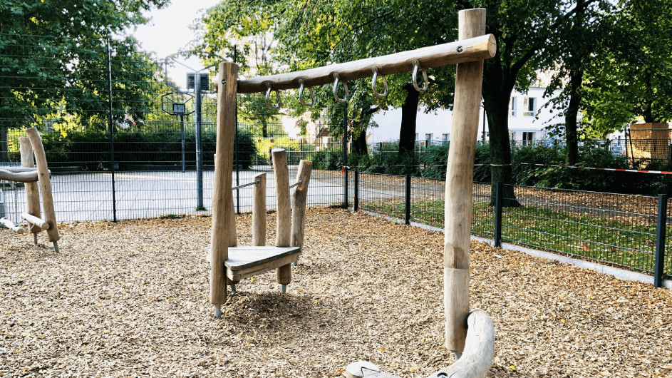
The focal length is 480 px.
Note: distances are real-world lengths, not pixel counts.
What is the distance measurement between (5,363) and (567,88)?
488 inches

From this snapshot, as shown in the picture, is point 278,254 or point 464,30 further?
point 278,254

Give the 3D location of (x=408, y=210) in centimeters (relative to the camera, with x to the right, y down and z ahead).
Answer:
(139, 42, 912)

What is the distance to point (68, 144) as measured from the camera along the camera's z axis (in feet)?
33.6

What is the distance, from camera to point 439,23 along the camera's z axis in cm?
937

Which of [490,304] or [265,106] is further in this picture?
[265,106]

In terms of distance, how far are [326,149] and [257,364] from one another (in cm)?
834

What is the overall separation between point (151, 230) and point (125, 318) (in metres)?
4.57

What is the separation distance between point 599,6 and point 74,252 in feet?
36.0

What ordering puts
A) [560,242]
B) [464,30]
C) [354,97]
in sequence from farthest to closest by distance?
[354,97] → [560,242] → [464,30]

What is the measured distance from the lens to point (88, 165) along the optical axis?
10.4 meters

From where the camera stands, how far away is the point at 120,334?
3893mm

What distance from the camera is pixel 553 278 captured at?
5547 mm

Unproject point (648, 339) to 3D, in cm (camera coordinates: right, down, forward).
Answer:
(250, 120, 381)

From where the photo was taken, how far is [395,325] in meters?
4.13

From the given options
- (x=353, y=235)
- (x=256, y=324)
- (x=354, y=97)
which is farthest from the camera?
(x=354, y=97)

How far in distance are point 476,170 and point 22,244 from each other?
1388 centimetres

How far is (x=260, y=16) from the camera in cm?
1378

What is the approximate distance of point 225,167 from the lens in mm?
4125

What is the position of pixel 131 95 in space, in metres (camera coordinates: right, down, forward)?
(-4.40, -2.01, 10.26)

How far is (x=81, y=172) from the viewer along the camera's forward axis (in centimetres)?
1025

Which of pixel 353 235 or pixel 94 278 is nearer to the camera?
pixel 94 278

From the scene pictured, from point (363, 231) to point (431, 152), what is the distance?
13264 millimetres
